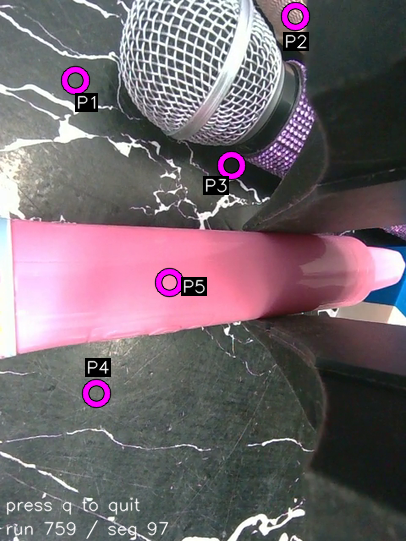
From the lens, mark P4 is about 13.0cm away.
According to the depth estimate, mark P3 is 15.7cm from the camera.
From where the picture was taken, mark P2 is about 14.0cm away.
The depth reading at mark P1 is 12.2cm.
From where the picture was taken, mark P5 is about 9.1cm away.
